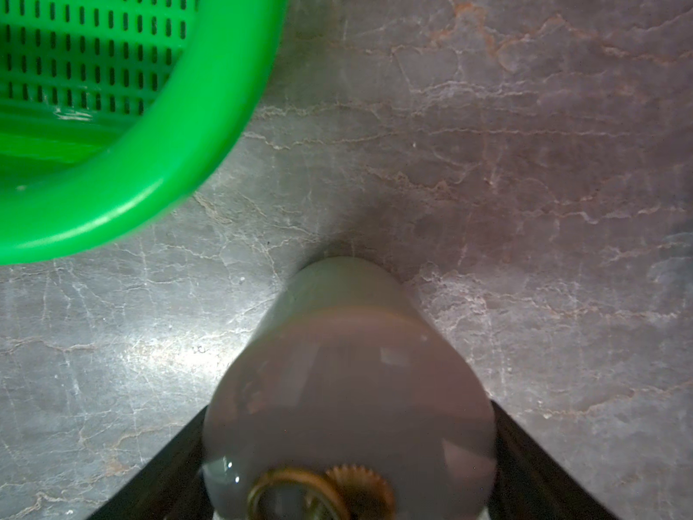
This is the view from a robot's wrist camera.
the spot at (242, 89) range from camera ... 6.0 cm.
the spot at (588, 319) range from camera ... 18.1 cm.
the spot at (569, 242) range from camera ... 17.3 cm.
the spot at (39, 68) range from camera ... 14.1 cm.
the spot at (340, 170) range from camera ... 15.7 cm.
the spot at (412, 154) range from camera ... 15.8 cm.
